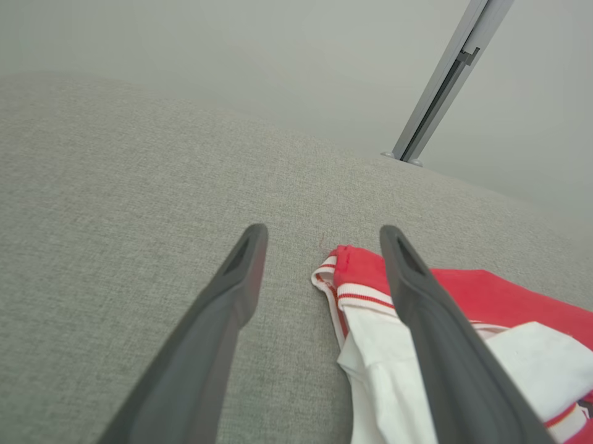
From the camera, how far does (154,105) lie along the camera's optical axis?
1.141 ft

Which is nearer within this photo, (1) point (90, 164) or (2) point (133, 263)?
(2) point (133, 263)

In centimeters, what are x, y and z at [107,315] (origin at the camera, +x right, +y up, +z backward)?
(-9.5, -4.7, -16.6)

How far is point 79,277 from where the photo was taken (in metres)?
0.178

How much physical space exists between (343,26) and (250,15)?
0.168m

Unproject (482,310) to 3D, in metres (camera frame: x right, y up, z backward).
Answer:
(0.135, -0.065, -0.207)

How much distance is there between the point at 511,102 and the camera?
0.583 m

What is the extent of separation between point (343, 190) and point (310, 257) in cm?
10.0

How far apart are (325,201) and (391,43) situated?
442 mm

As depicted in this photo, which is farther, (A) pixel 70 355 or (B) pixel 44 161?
(B) pixel 44 161

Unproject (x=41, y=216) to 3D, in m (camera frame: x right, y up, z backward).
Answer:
(-0.156, 0.003, -0.202)

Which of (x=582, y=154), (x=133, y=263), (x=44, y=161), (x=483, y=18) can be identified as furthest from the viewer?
(x=582, y=154)

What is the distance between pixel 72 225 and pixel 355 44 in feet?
1.782

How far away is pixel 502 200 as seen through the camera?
38.4cm

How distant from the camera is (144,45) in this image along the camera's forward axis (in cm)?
60.1

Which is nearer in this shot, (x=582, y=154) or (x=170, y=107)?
(x=170, y=107)

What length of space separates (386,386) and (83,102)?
369 mm

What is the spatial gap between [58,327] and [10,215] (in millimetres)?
90

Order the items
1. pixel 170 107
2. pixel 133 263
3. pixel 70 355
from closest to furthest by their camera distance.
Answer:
pixel 70 355, pixel 133 263, pixel 170 107

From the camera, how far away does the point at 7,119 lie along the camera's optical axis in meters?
0.273

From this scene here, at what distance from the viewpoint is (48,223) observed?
0.199 meters

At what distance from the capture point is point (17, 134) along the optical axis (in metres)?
0.259

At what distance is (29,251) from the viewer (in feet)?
0.601
